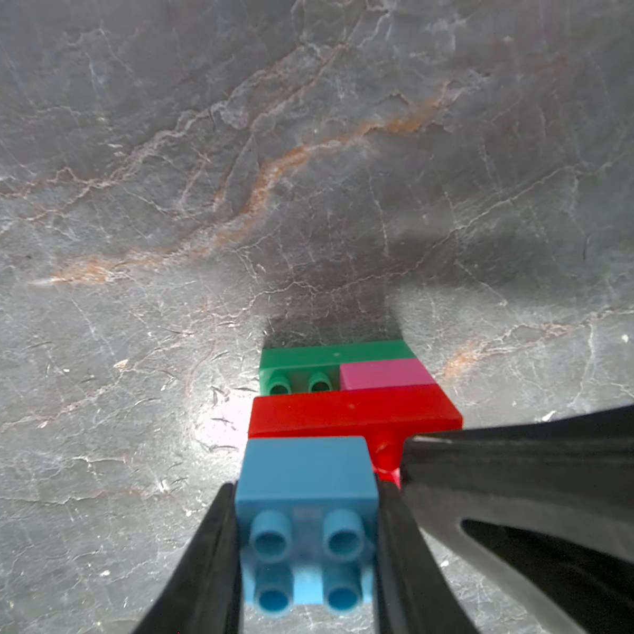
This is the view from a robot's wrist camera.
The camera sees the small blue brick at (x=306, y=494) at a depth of 7.8 centimetres.
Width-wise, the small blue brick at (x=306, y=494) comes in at 3.1 centimetres.
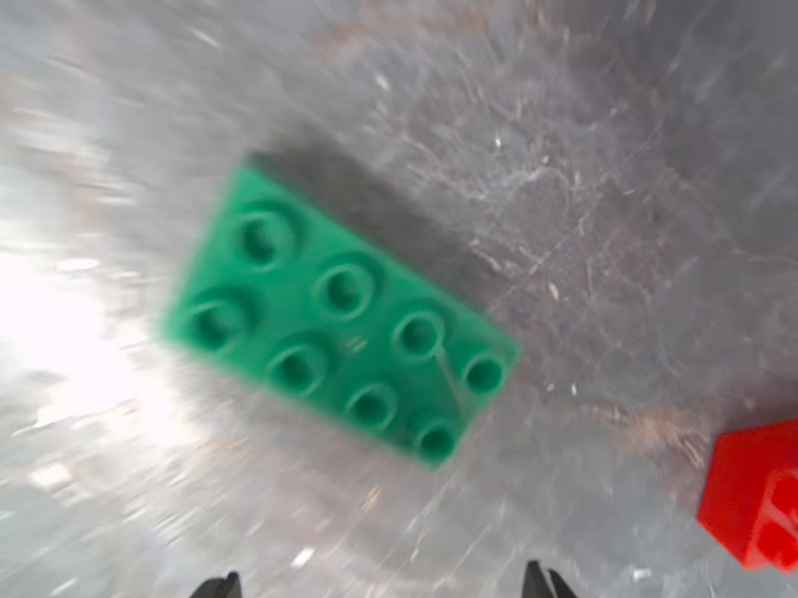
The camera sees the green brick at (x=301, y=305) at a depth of 8.9 centimetres.
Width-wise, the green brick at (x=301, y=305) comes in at 3.0 centimetres.
